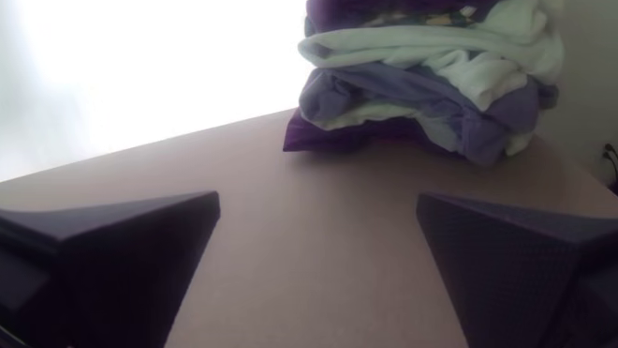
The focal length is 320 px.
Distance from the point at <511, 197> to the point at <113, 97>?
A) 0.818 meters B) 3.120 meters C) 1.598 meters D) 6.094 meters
A) 0.818 meters
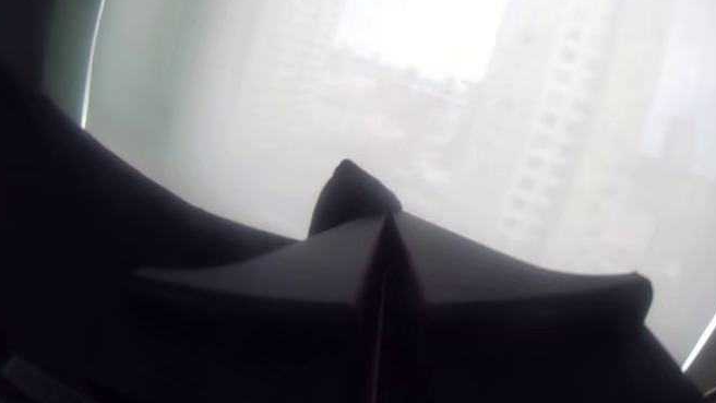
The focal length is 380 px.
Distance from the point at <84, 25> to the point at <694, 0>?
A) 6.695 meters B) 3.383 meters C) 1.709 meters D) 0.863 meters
C) 1.709 meters
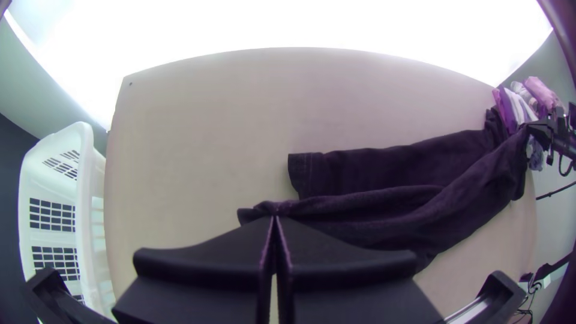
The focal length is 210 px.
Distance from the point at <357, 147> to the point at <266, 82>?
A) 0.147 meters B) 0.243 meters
A) 0.147 meters
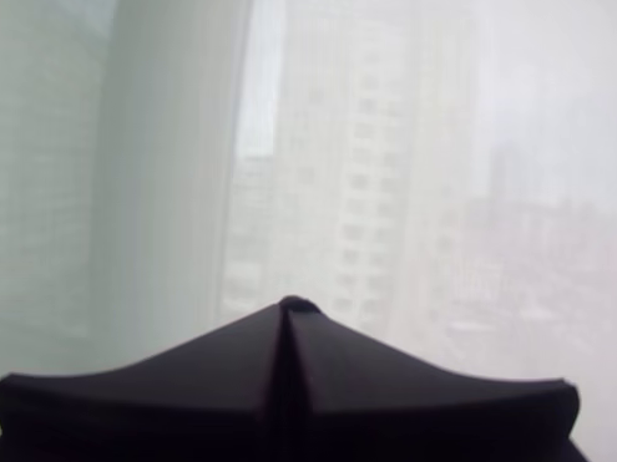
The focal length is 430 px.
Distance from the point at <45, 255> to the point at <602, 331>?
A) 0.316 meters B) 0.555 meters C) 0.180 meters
B) 0.555 meters
